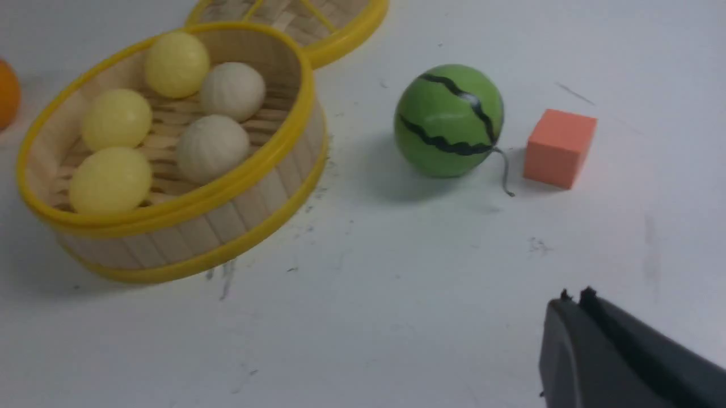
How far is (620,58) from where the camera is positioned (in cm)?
42.6

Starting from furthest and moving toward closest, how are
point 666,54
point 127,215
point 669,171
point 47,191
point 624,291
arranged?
point 666,54, point 47,191, point 669,171, point 127,215, point 624,291

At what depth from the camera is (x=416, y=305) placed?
31.9 cm

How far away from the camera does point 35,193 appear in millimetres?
365

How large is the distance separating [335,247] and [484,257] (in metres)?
0.10

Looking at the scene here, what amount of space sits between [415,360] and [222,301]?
0.459ft

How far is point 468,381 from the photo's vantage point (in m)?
0.28

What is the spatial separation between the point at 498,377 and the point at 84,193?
11.75 inches

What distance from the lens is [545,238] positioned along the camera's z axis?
331mm

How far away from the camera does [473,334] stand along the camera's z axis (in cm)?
29.9

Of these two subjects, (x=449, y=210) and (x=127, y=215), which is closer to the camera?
(x=127, y=215)

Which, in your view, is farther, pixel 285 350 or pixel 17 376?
pixel 17 376

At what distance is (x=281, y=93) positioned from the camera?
0.44 m

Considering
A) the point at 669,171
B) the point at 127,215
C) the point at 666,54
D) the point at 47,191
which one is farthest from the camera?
the point at 666,54

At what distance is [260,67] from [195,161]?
14.0 centimetres

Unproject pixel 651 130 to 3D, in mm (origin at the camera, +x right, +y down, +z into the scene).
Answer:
(199, -60, 372)

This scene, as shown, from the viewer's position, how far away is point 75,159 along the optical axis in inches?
16.96

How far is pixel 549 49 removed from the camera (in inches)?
17.78

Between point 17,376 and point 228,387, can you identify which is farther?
point 17,376

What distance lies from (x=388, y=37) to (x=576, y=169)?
0.840ft

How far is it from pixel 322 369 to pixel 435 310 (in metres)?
0.08

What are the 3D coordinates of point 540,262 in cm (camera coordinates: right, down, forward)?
(10.4, 3.1, 32.1)

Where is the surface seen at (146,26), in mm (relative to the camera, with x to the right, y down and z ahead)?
(-273, -225, 620)
